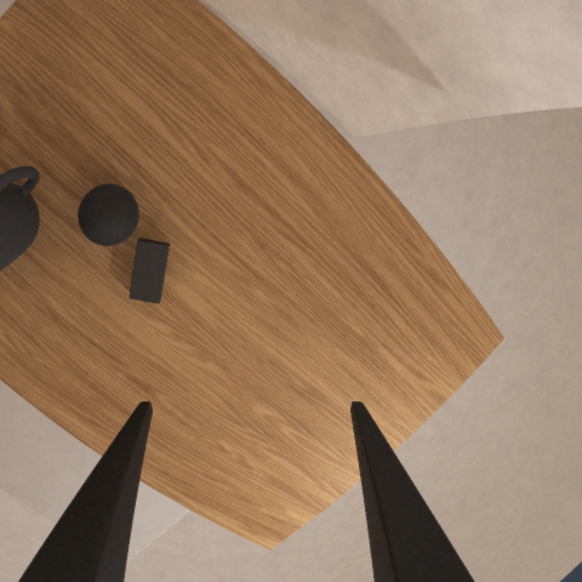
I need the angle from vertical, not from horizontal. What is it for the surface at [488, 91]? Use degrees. around 0°
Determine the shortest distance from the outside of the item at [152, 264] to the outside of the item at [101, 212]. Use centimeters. around 0.9 cm
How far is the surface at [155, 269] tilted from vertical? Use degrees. around 90°
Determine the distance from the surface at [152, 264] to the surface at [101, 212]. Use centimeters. around 7.7 cm
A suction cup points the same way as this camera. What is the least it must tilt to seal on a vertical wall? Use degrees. around 70°
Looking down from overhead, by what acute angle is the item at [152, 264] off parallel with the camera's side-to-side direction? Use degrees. around 76°
